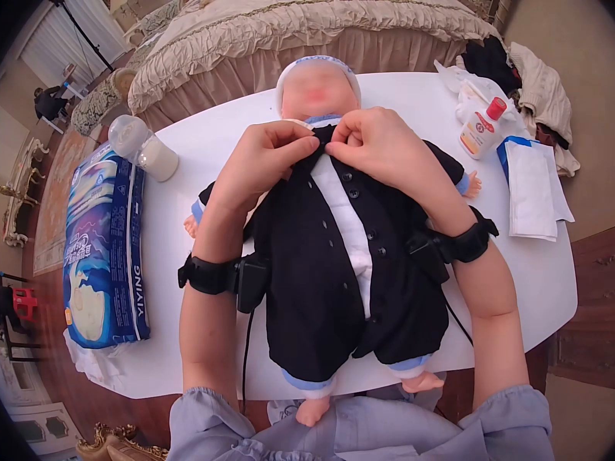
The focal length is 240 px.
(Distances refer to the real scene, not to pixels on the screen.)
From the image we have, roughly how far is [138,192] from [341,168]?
389mm

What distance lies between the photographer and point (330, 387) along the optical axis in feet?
0.800

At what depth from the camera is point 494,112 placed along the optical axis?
224 mm

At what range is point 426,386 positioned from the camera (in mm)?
228

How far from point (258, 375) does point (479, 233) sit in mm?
346

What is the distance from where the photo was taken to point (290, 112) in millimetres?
284

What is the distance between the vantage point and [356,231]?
0.226 m

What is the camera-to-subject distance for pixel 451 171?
0.285m

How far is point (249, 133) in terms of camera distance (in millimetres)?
213

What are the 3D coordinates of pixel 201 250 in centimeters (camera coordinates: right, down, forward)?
(-10.3, 1.9, 21.2)

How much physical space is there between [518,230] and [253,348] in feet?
1.456

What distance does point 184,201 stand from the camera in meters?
0.381

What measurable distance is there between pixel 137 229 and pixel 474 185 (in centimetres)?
57.8

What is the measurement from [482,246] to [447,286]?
123mm

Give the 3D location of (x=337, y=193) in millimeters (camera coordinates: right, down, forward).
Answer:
(30, -38, 236)

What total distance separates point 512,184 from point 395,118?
260mm

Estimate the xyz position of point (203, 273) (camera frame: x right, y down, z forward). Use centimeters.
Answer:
(-10.3, 4.3, 21.5)

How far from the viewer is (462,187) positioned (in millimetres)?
281
